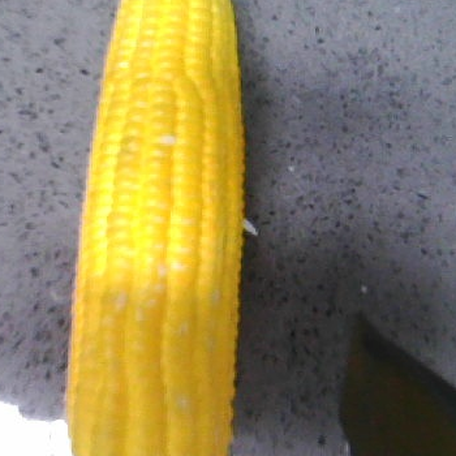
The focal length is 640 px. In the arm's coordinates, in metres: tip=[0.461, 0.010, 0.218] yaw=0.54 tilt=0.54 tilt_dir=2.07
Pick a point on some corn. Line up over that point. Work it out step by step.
Corn: pixel (156, 285)
Going straight down, the gripper lands at: (156, 369)
Offset right in the picture ≈ 0.000 m
Offset up in the picture ≈ 0.022 m
Picture right, in the arm's axes = (cos(yaw), sin(yaw)) = (cos(0.54), sin(0.54)) = (0.858, 0.514)
Picture up, in the arm's axes = (-sin(yaw), cos(yaw)) = (-0.514, 0.858)
Move = offset right * picture right + offset up * picture up = 0.000 * (0.858, 0.514) + 0.022 * (-0.514, 0.858) = (-0.011, 0.019) m
Target = tip + move = (0.461, 0.010) + (-0.011, 0.019) = (0.450, 0.029) m
Distance to move = sqrt((-0.011)^2 + 0.019^2) = 0.022 m
Lined up before moving (within 0.02 m)? 0.022 >= 0.02, so no
